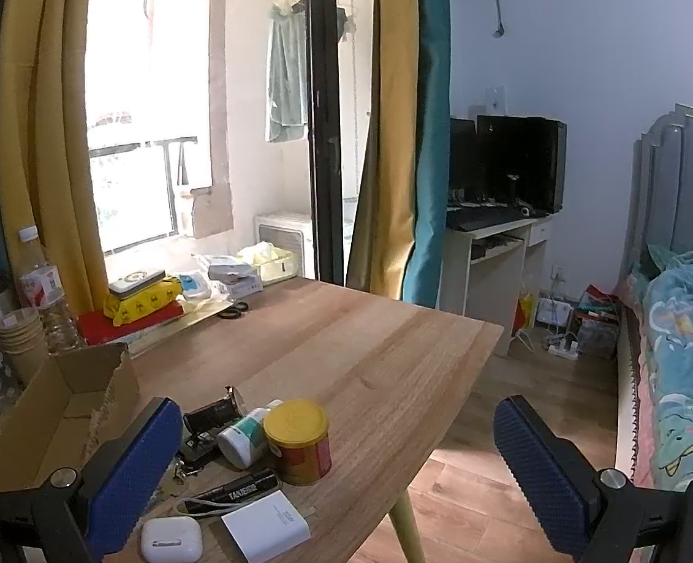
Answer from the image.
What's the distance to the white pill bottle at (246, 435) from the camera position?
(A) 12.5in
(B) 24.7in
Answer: A
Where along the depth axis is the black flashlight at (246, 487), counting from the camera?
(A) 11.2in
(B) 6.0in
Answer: A
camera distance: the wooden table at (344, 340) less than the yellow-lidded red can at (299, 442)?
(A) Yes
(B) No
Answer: B
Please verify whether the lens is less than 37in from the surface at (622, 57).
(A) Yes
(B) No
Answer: B
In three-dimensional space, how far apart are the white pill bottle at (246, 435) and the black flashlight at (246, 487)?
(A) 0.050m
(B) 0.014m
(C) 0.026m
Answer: A
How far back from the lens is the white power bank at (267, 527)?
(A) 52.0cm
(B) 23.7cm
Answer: B
